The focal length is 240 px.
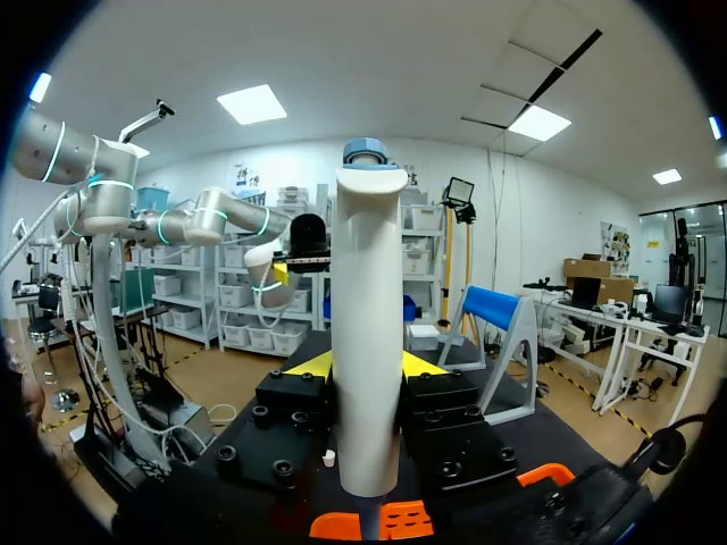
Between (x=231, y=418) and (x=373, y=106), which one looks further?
(x=373, y=106)

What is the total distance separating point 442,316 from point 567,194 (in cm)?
289.1

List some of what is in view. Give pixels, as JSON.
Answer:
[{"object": "pipette", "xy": [368, 329]}]

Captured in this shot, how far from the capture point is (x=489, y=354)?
2444 mm

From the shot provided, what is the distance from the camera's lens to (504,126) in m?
2.050

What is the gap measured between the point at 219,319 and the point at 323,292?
127.4 centimetres

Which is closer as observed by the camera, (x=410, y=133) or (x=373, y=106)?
(x=373, y=106)

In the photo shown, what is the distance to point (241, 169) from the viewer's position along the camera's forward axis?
274.8 centimetres

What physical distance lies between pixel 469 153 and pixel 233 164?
319.2cm

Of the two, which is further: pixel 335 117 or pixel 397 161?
pixel 397 161

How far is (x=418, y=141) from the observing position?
267.6cm

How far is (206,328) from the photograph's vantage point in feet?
7.326

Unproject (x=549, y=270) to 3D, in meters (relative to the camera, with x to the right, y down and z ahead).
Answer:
(2.515, 0.076, 2.643)

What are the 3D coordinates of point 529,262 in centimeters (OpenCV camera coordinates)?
(213.4, -3.3, 265.3)

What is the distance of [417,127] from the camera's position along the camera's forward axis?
2.406 meters

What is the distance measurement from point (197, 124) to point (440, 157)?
10.016ft

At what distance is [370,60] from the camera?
53.74 inches

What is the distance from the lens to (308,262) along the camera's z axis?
42.8 centimetres
